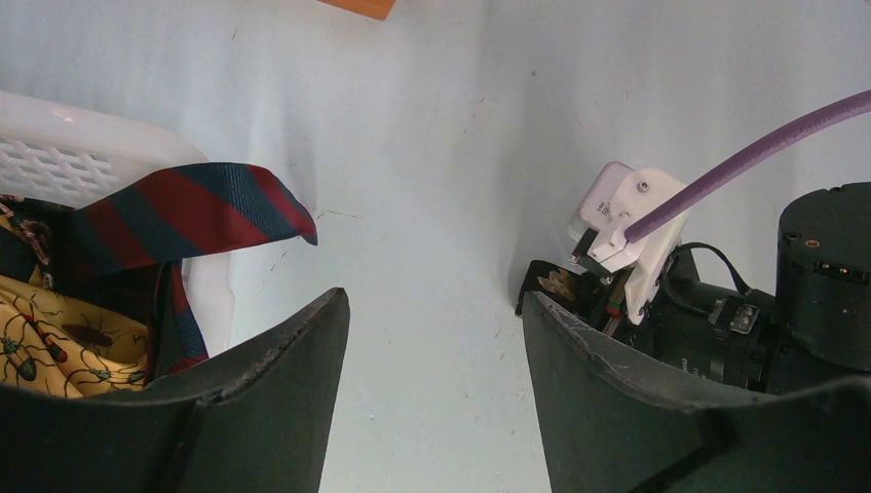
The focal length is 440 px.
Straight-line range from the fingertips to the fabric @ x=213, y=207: 99 mm.
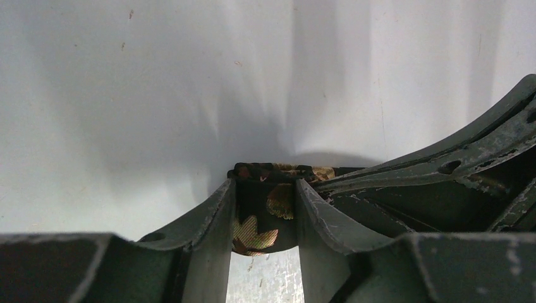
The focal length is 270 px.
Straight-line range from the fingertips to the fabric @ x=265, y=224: 22 mm.
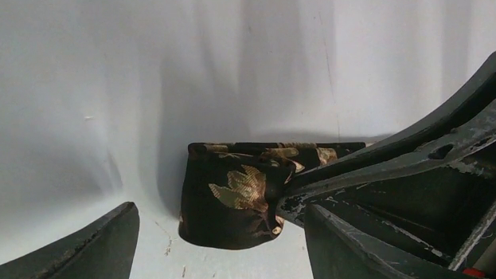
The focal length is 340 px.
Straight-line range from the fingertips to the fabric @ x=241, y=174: 20 mm.
